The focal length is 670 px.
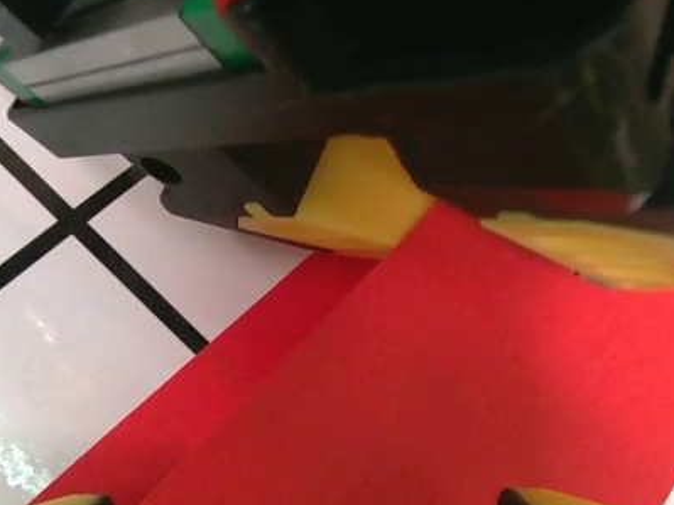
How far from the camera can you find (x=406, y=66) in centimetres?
5.4

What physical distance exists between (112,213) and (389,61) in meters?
0.098

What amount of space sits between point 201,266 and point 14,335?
39 mm

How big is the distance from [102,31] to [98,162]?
0.280ft

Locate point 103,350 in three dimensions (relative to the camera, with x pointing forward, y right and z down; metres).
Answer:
(0.126, -0.045, 0.019)

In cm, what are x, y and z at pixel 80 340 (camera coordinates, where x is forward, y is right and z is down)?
(12.5, -5.0, 1.7)

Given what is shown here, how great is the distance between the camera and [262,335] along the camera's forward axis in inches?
5.22

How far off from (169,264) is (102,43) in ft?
0.261

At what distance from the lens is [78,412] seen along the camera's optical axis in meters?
0.120

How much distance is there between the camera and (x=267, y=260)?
0.145 metres

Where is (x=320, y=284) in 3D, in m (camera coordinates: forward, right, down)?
(0.140, -0.004, 0.007)

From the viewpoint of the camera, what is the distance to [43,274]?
0.418 feet

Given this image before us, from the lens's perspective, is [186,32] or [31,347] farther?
[31,347]

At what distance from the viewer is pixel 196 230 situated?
0.142 m

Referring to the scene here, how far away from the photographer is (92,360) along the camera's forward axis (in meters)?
0.124

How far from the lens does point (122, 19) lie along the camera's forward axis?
59 mm

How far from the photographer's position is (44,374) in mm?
120

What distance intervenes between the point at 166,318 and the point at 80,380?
21 mm

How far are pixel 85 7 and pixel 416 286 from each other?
6.8 centimetres
